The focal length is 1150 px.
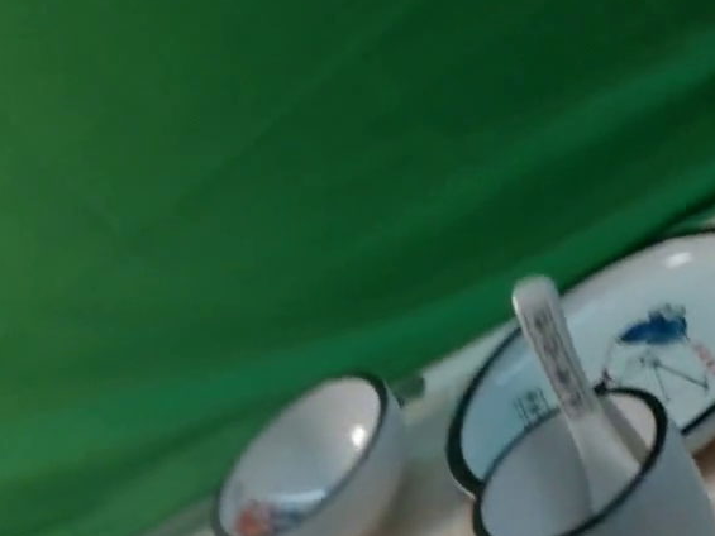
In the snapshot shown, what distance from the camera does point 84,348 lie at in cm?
75.4

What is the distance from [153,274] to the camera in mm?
728

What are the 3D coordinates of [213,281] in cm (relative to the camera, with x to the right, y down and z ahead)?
(-8.7, 0.9, 72.3)

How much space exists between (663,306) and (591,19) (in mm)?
162

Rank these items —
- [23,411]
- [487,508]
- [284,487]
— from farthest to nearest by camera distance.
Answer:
[23,411], [284,487], [487,508]

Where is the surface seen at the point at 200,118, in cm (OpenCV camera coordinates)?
(-8.8, -8.5, 68.3)

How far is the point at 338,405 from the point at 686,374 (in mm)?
196

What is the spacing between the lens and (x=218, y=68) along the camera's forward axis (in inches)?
26.35

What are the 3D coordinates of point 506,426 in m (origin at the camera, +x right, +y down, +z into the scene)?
(0.075, 0.081, 0.576)

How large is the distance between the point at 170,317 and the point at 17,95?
155mm

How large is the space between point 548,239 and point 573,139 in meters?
0.064

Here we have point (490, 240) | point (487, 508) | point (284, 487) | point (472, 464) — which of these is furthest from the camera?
point (490, 240)

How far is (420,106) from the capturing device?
66.0 centimetres

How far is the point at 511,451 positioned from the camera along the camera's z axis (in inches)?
16.22

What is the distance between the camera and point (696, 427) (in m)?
0.452

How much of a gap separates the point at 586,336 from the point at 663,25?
17.5cm

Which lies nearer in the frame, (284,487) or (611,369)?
(611,369)

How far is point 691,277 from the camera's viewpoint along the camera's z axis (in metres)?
0.586

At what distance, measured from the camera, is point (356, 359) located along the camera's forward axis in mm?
721

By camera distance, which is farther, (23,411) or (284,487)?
(23,411)

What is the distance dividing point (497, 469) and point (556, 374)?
0.133 ft

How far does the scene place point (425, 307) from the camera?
2.322 ft

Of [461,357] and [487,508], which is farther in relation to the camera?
[461,357]
